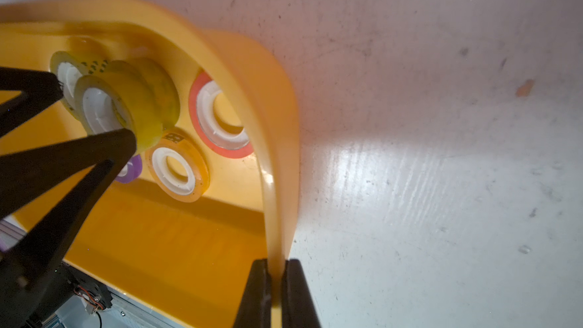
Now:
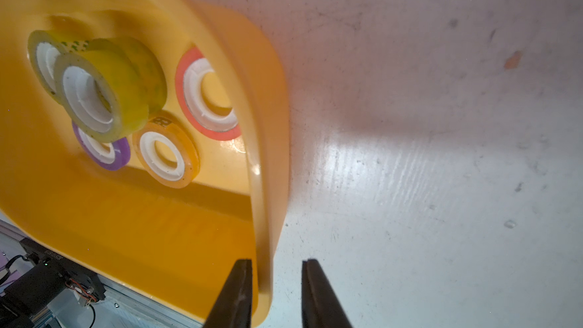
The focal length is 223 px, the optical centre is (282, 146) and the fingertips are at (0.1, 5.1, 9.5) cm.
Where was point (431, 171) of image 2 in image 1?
[442, 194]
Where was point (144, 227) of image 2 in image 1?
[153, 240]
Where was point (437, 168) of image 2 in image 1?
[448, 191]
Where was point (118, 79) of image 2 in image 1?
[134, 98]
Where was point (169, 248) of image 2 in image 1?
[178, 262]
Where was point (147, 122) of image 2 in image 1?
[160, 138]
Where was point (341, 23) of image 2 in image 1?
[351, 49]
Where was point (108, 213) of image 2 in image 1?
[119, 225]
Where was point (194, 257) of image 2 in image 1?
[202, 273]
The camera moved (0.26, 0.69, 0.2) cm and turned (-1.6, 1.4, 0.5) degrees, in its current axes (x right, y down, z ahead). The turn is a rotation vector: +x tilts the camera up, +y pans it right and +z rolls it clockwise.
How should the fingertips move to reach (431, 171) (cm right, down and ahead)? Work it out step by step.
Same point in image 1: (442, 194)
Lens distortion: small, but non-square pixels can throw off triangulation
Depth ≈ 11.5 cm
Right of the camera = (x - centre x) · depth / focal length = (431 - 282) · 11.5 / 223 = 7.7 cm
Down from the camera = (y - centre y) · depth / focal length = (171 - 146) · 11.5 / 223 = 1.3 cm
Offset = (right, down, depth) - fingertips = (7.7, 1.3, 11.5) - (0.1, 5.1, 9.5) = (7.6, -3.8, 2.0) cm
Is that point where the fingertips would close? no
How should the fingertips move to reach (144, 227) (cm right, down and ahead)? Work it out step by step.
Same point in image 1: (153, 240)
Lens distortion: small
Without the rotation = (153, 240) rotated by (1.6, -1.4, -0.5) degrees = (148, 235)
Parallax in y = 235 - 227 = 8 px, too small to triangulate
Depth ≈ 18.2 cm
Right of the camera ≈ -11.3 cm
Down from the camera ≈ 6.2 cm
Offset = (right, down, depth) - fingertips = (-11.3, 6.2, 18.2) - (0.1, 5.1, 9.5) = (-11.4, 1.1, 8.7) cm
Is that point where the fingertips would close? no
